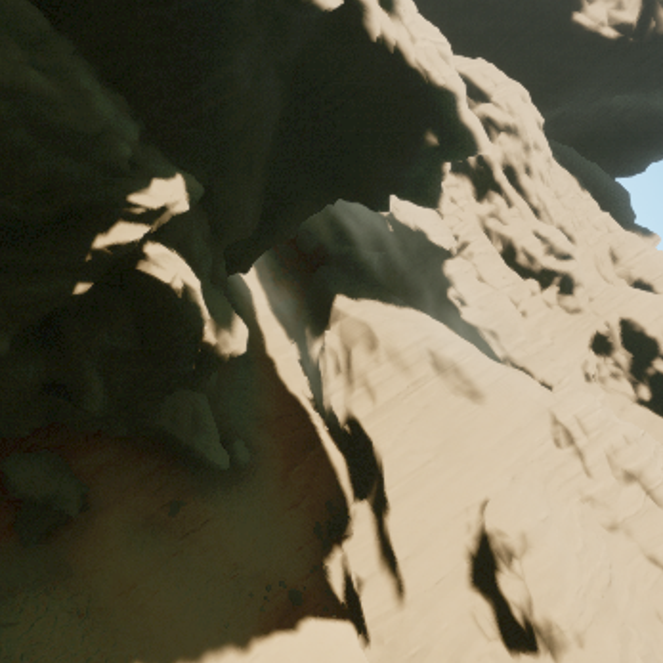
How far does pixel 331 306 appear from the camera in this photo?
42278mm

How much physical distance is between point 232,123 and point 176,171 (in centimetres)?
443

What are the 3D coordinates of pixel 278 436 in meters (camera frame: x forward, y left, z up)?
(35.64, 3.16, -5.98)

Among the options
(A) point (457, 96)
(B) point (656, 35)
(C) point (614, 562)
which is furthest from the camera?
(B) point (656, 35)

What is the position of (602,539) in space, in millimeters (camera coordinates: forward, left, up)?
(32869, -13943, -10651)

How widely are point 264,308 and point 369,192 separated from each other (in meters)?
15.6

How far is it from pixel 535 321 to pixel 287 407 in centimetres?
2122

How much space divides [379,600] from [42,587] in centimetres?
1524

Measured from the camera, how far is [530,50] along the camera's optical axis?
67517mm

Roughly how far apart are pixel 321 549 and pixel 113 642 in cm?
1233

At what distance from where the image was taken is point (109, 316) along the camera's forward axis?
17625 mm

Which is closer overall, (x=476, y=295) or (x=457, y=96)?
(x=457, y=96)

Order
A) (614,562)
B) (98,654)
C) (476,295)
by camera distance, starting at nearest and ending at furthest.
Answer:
(98,654), (614,562), (476,295)

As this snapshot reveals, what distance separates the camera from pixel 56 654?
2046cm

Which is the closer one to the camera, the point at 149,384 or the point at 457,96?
the point at 149,384

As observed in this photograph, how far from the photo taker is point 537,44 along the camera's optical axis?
67083 mm

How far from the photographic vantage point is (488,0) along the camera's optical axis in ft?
217

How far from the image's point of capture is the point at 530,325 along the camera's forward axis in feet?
153

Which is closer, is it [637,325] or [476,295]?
[476,295]

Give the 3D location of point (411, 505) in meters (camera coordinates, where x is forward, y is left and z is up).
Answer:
(32.41, -4.08, -8.90)

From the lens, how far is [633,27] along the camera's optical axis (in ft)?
217

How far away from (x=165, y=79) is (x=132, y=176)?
4.26m

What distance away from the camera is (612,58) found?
220 ft
